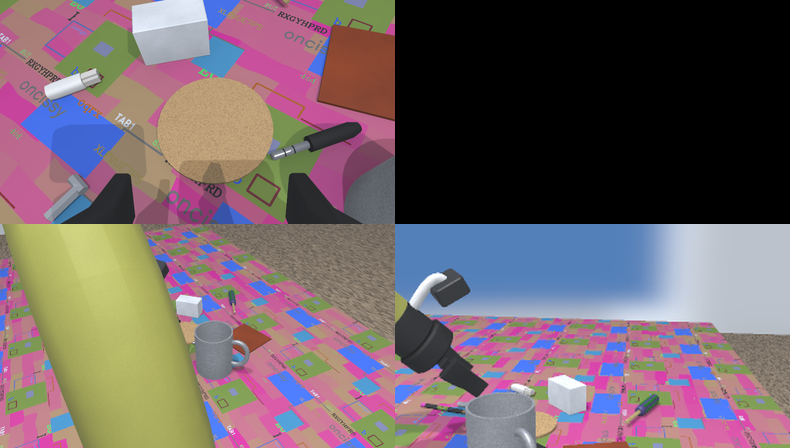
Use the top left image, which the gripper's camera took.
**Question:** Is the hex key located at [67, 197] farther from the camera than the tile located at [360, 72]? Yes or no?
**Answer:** No

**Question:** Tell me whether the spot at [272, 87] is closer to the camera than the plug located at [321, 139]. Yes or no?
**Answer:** No

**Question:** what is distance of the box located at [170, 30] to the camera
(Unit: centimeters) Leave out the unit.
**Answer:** 23

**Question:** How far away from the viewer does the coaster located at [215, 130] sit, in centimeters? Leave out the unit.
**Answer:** 22

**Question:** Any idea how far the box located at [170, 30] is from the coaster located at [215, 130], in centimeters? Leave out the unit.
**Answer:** 9

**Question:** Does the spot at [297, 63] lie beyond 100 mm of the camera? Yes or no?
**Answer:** Yes

